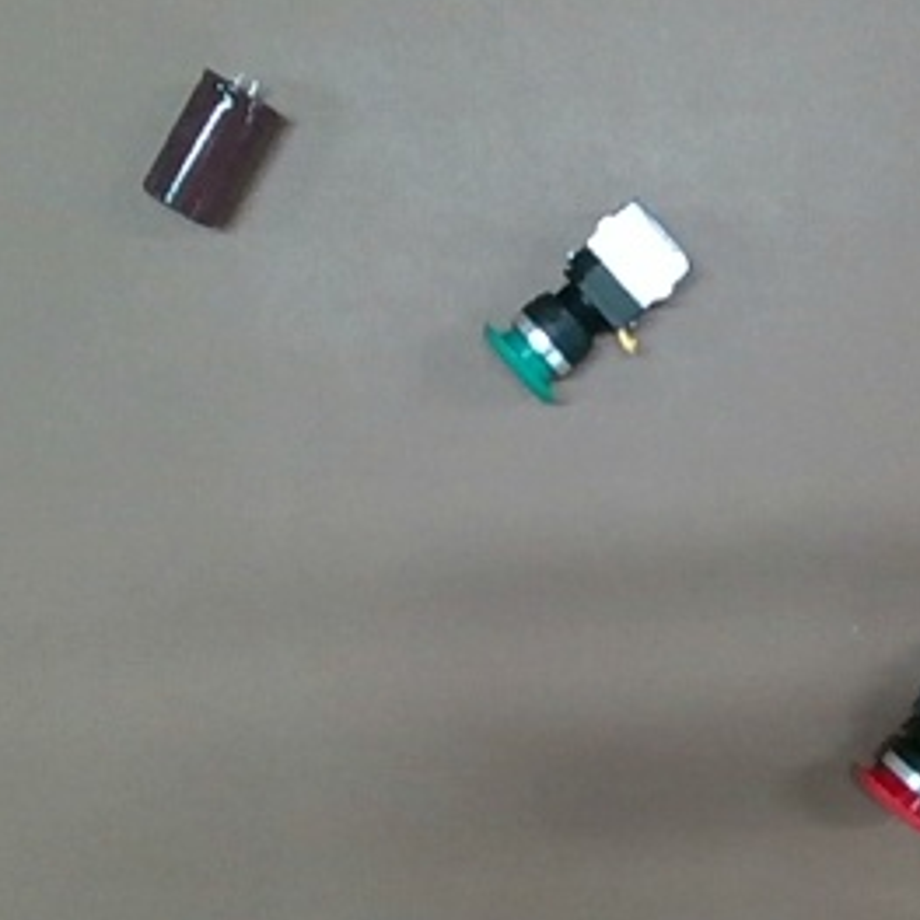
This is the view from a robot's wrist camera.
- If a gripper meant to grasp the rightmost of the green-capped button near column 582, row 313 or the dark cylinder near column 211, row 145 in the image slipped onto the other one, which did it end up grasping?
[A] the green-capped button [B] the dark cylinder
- B
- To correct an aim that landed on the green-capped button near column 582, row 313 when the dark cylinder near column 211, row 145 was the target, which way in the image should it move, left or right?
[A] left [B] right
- A
